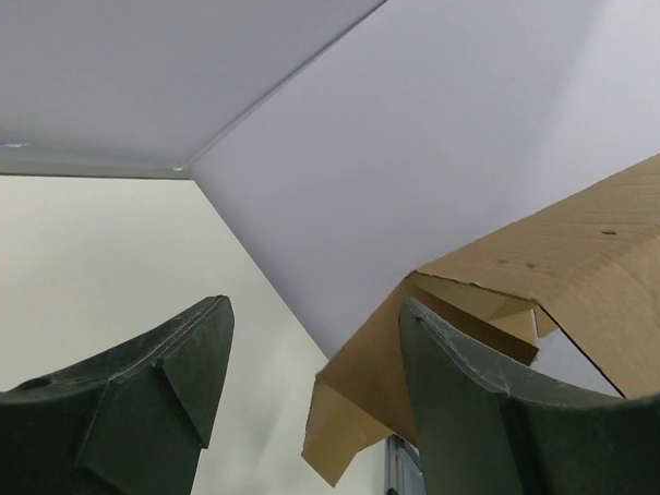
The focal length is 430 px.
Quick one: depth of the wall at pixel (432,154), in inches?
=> 34.5 in
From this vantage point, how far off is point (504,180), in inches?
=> 33.9 in
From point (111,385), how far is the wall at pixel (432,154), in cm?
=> 86.9 cm
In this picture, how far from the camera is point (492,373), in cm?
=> 8.0 cm
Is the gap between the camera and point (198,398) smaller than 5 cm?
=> no
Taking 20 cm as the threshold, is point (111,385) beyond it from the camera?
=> no
